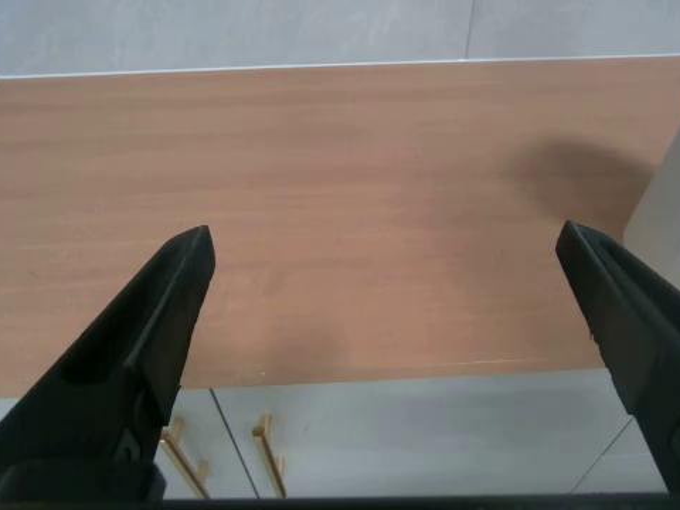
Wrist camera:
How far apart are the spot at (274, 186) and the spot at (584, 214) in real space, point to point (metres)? 0.304 m
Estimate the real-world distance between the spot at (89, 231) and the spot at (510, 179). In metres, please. 0.409 m
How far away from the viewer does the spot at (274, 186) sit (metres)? 0.473 m
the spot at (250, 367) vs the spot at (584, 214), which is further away the spot at (584, 214)
